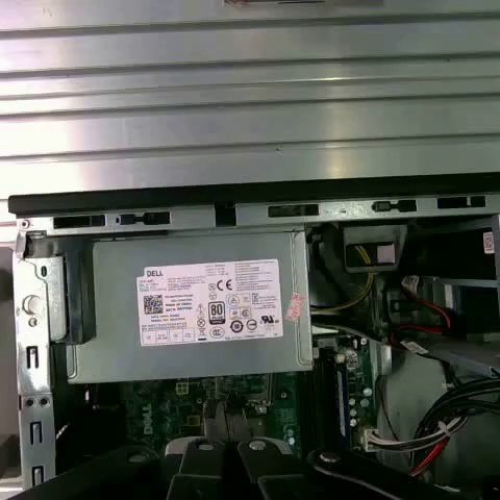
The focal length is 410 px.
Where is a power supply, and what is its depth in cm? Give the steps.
Pixel: (191, 302)
Edges: (95, 311), (305, 298)
Apparent size = sqrt((305 - 95)^2 + (311 - 298)^2) = 210 px
True size: about 11.4 cm
Distance from the camera = focal length * true size / apparent size = 410 * 11.4 / 210 = 22.3 cm
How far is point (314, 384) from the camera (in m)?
0.360
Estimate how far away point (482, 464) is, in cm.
37.9
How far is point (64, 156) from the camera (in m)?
0.385
